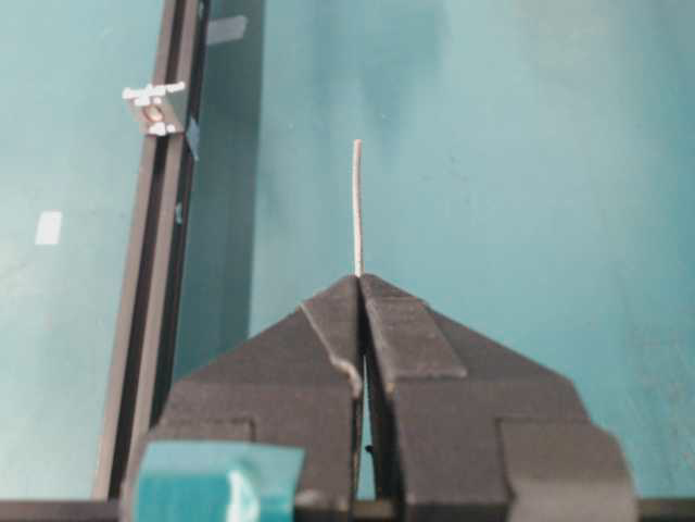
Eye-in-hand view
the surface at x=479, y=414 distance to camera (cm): 8.1
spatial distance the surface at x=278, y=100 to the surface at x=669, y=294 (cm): 21.9
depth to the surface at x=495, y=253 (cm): 33.1
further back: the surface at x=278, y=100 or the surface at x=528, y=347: surface at x=278, y=100
